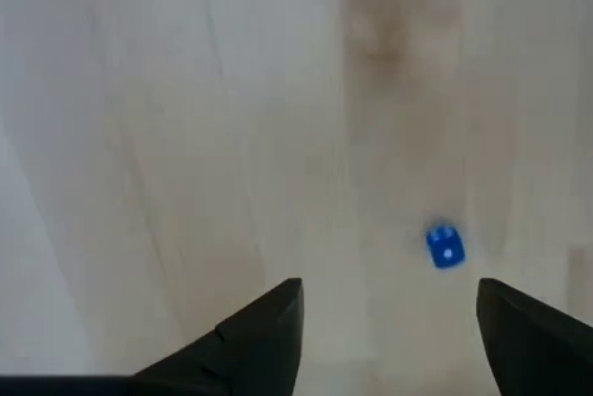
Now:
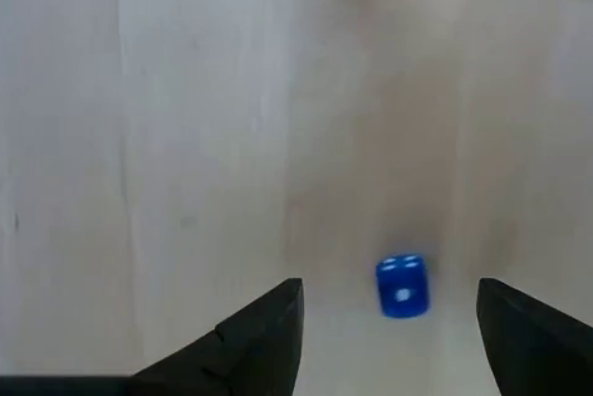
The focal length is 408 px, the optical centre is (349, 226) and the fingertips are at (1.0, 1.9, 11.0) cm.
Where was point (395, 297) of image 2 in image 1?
[443, 255]
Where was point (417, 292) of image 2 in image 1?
[457, 251]
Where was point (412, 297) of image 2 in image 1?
[454, 254]
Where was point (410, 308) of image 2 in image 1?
[453, 261]
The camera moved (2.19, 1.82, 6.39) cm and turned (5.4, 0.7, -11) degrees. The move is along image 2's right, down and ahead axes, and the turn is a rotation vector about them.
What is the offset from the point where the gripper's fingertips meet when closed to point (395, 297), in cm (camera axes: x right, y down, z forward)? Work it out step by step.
In image 1: (443, 255)
Lens distortion: small
Corrected for the turn = (443, 255) rotated by (-5.4, -0.7, 11) degrees = (428, 311)
Shift in x = 428 − 395 = 33 px
Pixels from centre = 428 − 349 = 79 px
Depth = (focal length × move right − pixels from centre × move ahead) / shift = (408 × 2.19 − 79 × 6.39) / 33 = (893.52 − 504.81) / 33 = 388.71 / 33 = 11.8 cm
Right of the camera = (x − centre x) × depth / focal length = (395 − 349) × 11.8 / 408 = 1.3 cm
Down from the camera = (y − centre y) × depth / focal length = (297 − 226) × 11.8 / 408 = 2.1 cm
Offset = (right, down, depth) − fingertips = (1.3, 2.1, 11.8) − (1.0, 1.9, 11.0) = (0.3, 0.2, 0.8) cm
Between the fingers? maybe
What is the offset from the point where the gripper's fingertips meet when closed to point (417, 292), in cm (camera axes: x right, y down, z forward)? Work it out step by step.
In image 1: (457, 251)
Lens distortion: small
Corrected for the turn = (457, 251) rotated by (-5.4, -0.7, 11) degrees = (443, 310)
Shift in x = 443 − 417 = 26 px
Pixels from centre = 443 − 349 = 94 px
Depth = (focal length × move right − pixels from centre × move ahead) / shift = (408 × 2.19 − 94 × 6.39) / 26 = (893.52 − 600.66) / 26 = 292.86 / 26 = 11.3 cm
Right of the camera = (x − centre x) × depth / focal length = (417 − 349) × 11.3 / 408 = 1.9 cm
Down from the camera = (y − centre y) × depth / focal length = (292 − 226) × 11.3 / 408 = 1.8 cm
Offset = (right, down, depth) − fingertips = (1.9, 1.8, 11.3) − (1.0, 1.9, 11.0) = (0.9, -0.1, 0.3) cm
Between the fingers? yes
